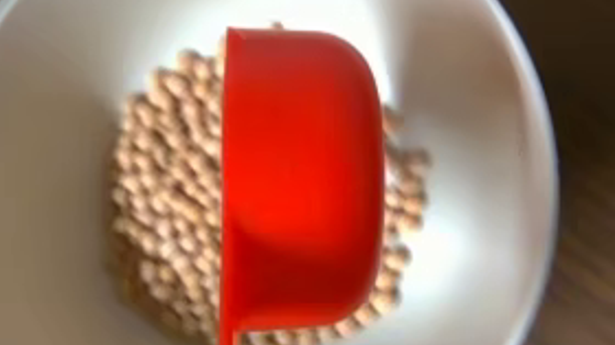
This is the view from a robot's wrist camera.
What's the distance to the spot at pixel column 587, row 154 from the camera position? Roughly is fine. Its depth is about 11 inches.
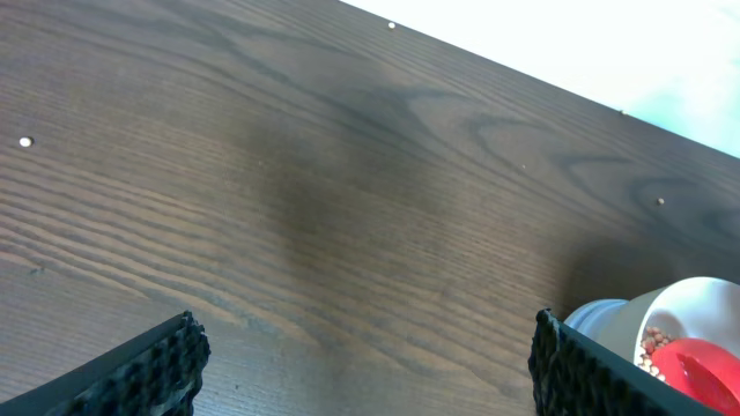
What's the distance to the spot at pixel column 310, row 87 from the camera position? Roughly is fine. Its depth is about 15 inches.
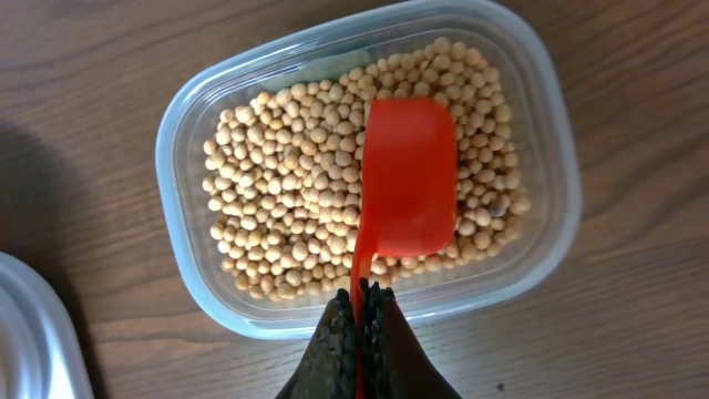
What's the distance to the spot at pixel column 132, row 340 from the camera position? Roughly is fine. Its depth is about 9 inches.
